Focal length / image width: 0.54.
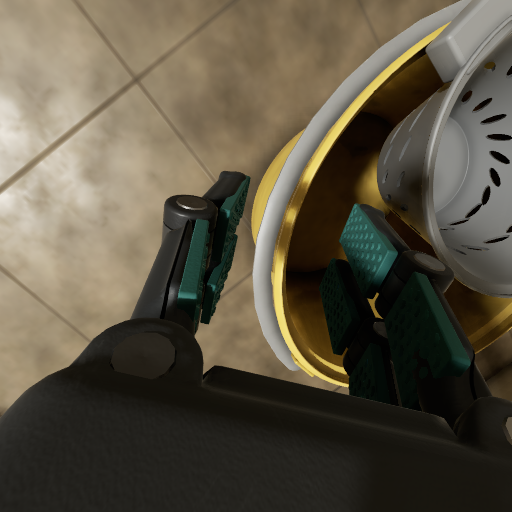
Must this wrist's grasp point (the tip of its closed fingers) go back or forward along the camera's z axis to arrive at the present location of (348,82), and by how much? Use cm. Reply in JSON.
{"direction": "forward", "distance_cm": 9.2}

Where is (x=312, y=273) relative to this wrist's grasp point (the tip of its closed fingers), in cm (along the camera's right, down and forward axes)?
(8.7, 3.2, 38.9)

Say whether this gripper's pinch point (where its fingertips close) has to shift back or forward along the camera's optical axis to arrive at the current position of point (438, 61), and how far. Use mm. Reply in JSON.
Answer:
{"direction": "forward", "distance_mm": 70}

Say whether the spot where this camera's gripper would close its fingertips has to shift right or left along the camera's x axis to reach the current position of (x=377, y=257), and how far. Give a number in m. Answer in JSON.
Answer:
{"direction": "right", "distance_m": 0.027}

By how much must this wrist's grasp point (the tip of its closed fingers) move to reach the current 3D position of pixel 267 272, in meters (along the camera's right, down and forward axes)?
(-0.004, 0.015, 0.118)

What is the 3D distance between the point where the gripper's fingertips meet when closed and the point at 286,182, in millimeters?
118

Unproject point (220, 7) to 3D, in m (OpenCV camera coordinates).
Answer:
(-0.049, -0.340, 0.394)

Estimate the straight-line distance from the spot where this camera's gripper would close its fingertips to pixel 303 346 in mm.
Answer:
160

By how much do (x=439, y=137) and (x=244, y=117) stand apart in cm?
30.6

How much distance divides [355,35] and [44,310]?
0.643 m

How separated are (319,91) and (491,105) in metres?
0.230

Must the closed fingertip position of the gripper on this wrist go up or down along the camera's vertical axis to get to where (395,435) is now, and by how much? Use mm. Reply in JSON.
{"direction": "down", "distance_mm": 24}

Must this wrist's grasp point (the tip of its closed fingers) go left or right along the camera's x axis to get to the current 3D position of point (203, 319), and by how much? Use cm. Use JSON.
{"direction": "left", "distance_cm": 3.5}

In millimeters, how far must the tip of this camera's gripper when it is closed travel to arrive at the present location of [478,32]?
198

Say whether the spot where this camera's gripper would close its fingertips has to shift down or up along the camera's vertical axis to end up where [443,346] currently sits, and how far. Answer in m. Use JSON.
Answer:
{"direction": "down", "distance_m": 0.019}

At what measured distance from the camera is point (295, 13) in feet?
1.354

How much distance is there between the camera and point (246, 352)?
1.800ft

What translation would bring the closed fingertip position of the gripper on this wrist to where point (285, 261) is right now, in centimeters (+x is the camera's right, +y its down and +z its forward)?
(1.0, 0.5, 10.8)

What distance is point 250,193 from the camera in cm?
46.9

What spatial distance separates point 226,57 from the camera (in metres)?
0.411
